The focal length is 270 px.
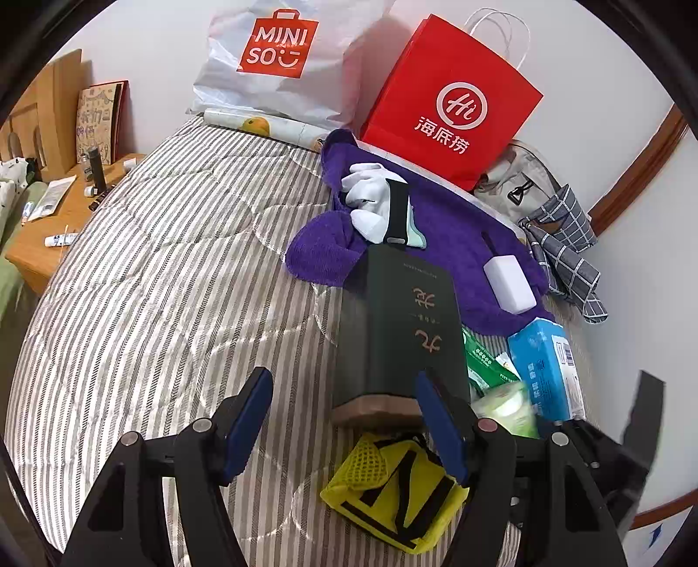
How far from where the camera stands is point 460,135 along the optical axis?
13.73 inches

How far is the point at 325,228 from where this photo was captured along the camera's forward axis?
8.32 inches

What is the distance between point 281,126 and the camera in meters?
0.302

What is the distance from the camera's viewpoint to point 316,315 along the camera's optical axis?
8.48 inches

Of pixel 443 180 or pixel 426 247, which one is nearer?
pixel 426 247

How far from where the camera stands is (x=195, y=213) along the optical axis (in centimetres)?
21.8

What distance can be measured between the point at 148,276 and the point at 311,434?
0.174 m

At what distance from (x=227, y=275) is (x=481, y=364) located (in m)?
0.251

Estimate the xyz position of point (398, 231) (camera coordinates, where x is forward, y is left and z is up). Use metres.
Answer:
(0.256, -0.054, 0.071)

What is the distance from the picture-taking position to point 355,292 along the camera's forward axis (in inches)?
7.59

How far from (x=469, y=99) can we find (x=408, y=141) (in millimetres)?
130

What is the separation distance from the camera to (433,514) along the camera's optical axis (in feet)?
0.449

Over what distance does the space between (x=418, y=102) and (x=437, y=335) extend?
36.4 cm

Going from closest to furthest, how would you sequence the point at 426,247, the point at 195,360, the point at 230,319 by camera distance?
the point at 195,360
the point at 230,319
the point at 426,247

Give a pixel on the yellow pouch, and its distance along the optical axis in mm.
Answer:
(393, 497), 146 mm

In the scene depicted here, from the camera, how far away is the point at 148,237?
0.617 feet

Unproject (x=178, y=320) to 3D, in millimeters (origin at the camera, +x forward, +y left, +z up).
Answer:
(168, 121, -12)

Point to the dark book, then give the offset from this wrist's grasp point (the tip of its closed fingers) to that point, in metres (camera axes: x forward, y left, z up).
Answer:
(393, 323), offset (0.027, -0.029, 0.023)

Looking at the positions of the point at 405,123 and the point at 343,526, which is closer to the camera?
the point at 343,526

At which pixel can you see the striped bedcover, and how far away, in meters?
[153,284], 0.171 meters
